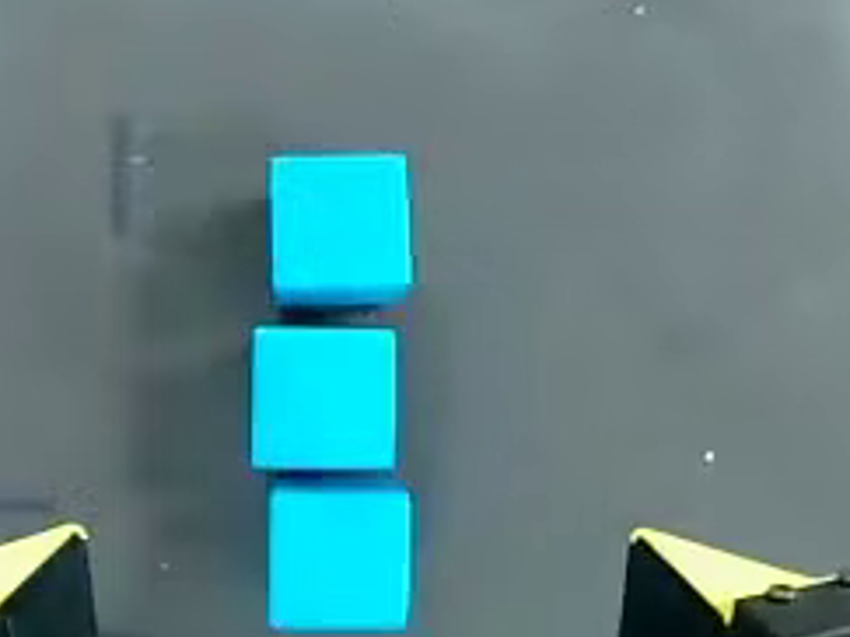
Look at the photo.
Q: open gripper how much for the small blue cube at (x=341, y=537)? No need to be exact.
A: The width across the small blue cube at (x=341, y=537) works out to 0.03 metres.
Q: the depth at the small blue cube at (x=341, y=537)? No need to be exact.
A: The distance from the camera to the small blue cube at (x=341, y=537) is 0.15 metres.
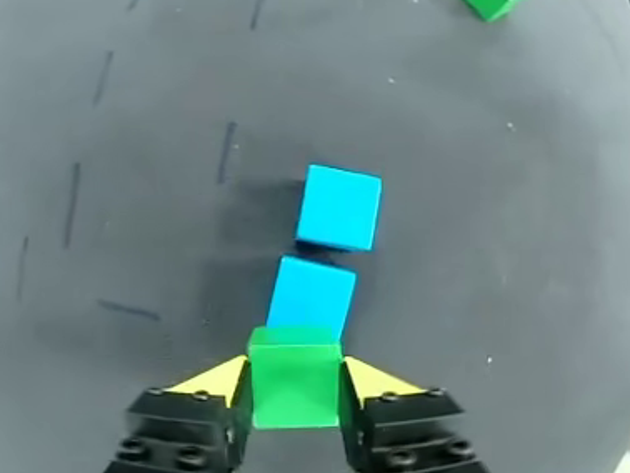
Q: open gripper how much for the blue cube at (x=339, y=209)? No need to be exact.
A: The width across the blue cube at (x=339, y=209) works out to 0.03 metres.
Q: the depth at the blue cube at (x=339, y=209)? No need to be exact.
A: The distance from the camera to the blue cube at (x=339, y=209) is 0.14 metres.
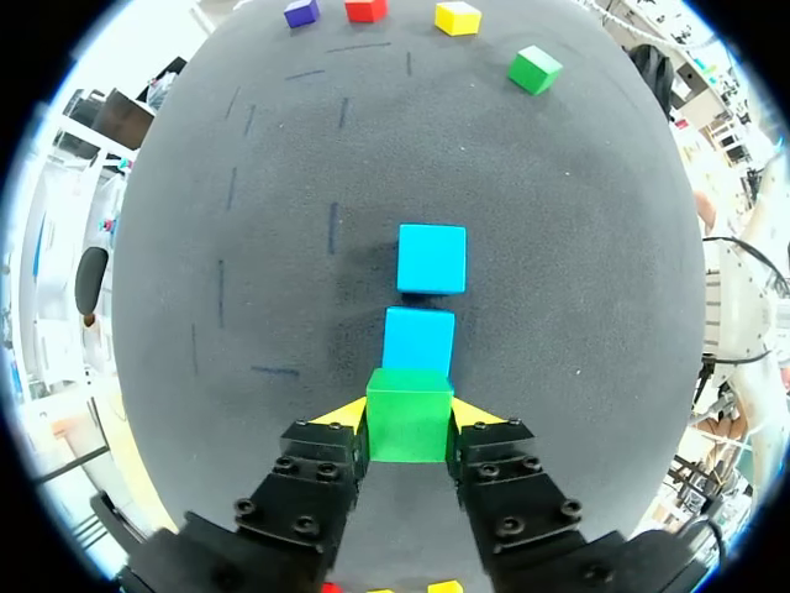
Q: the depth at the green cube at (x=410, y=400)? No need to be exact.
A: The distance from the camera to the green cube at (x=410, y=400) is 0.09 metres.
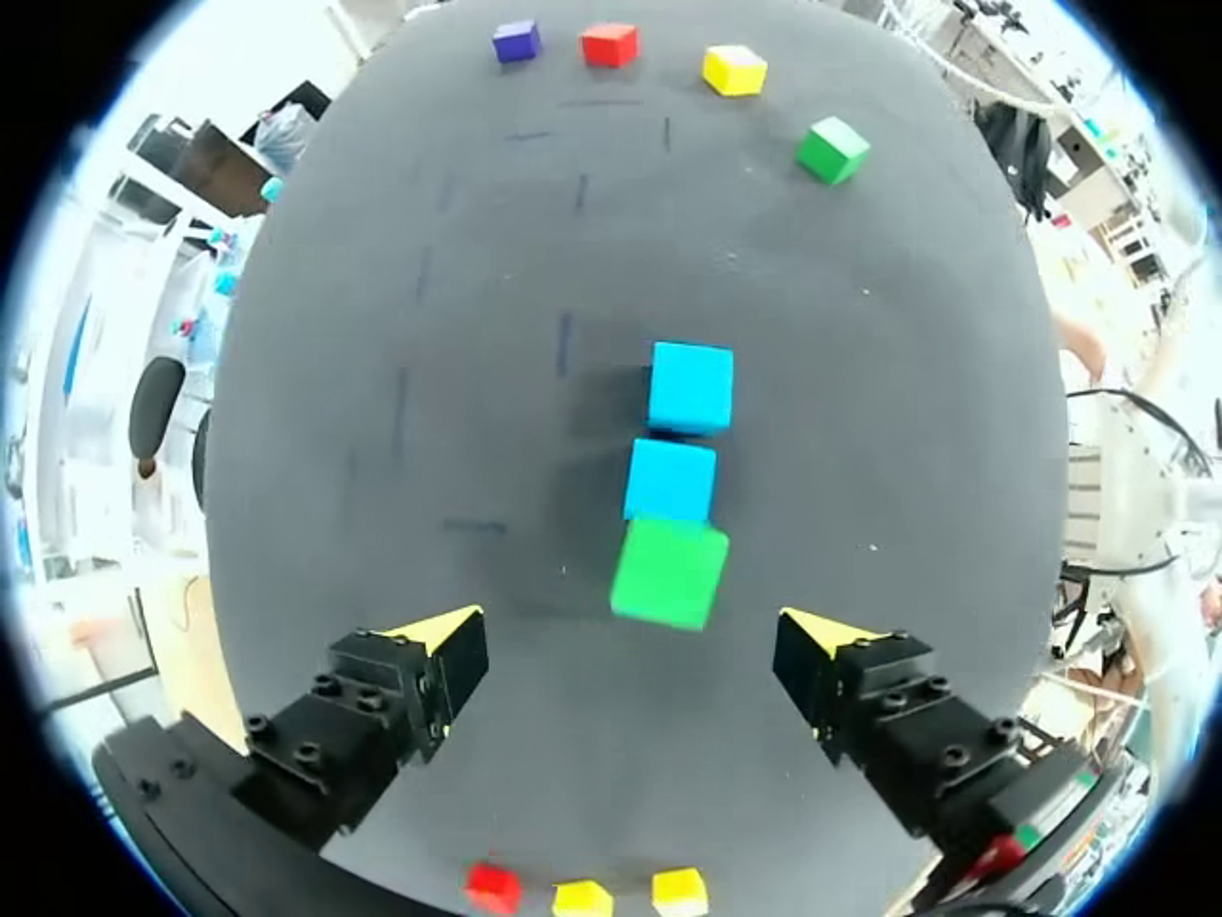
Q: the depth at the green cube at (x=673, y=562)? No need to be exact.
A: The distance from the camera to the green cube at (x=673, y=562) is 0.11 metres.
